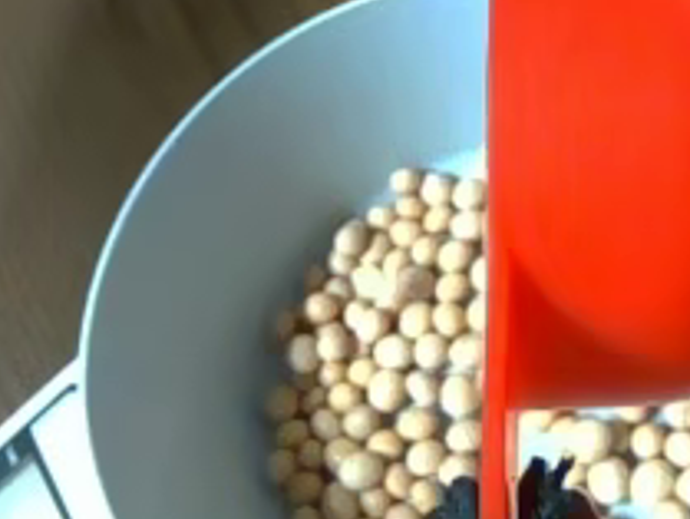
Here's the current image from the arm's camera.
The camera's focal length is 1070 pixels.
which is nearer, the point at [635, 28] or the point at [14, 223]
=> the point at [635, 28]
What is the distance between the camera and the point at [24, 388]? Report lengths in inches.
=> 11.5 inches
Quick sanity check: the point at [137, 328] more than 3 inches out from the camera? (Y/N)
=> Y
